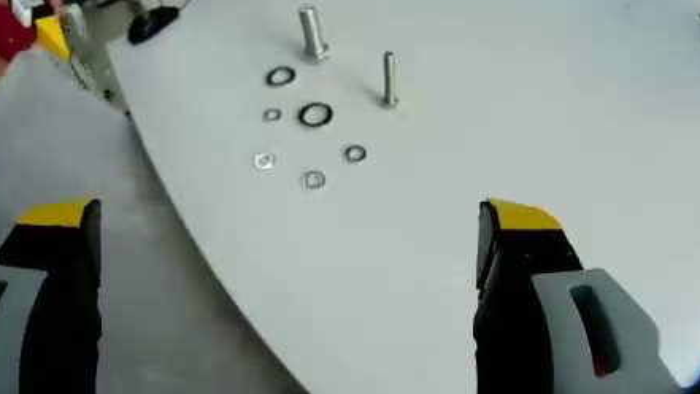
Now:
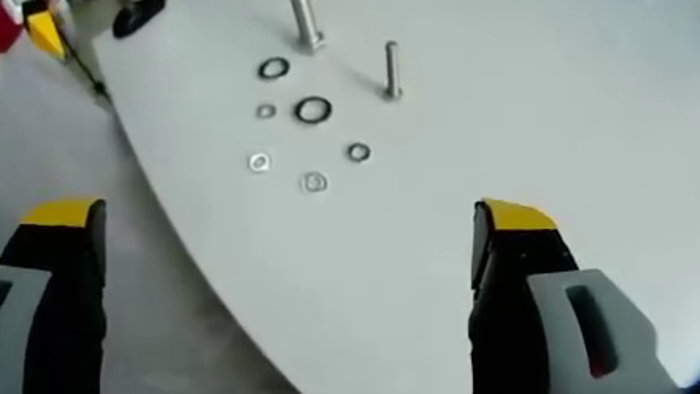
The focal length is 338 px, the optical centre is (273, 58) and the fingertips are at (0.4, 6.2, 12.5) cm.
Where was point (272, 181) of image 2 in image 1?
[275, 179]
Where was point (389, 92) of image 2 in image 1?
[386, 100]
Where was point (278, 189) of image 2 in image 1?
[281, 187]
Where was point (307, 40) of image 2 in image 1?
[312, 51]
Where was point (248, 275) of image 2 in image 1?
[254, 271]
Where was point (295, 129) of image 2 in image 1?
[298, 131]
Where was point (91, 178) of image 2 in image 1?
[104, 177]
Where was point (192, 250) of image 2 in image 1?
[201, 246]
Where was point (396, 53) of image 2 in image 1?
[392, 63]
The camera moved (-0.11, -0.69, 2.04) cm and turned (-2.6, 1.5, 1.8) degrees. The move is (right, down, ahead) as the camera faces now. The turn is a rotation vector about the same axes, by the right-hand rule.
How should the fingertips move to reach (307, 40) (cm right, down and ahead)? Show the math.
Match in image 1: (312, 51)
Lens distortion: small
With the camera's turn undone = (312, 51) rotated by (2.6, -1.5, -1.8) degrees = (303, 35)
Disparity in y = 35 − 40 = -5 px, too small to triangulate
Depth ≈ 35.5 cm
Right of the camera = (x − centre x) × depth ÷ focal length = (307 − 273) × 35.5 ÷ 338 = 3.6 cm
Down from the camera = (y − centre y) × depth ÷ focal length = (40 − 58) × 35.5 ÷ 338 = -1.9 cm
Offset = (right, down, depth) − fingertips = (3.6, -1.9, 35.5) − (0.4, 6.2, 12.5) = (3.2, -8.1, 23.0) cm
Would the fingertips close on that exact spot? no
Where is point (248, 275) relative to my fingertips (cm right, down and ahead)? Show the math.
Match in image 1: (254, 271)
Lens distortion: too large to triangulate
Depth ≈ 19.5 cm
Right of the camera ≈ -1.7 cm
Down from the camera ≈ 14.7 cm
Offset = (right, down, depth) − fingertips = (-1.7, 14.7, 19.5) − (0.4, 6.2, 12.5) = (-2.1, 8.5, 7.0) cm
Would the fingertips close on that exact spot? no
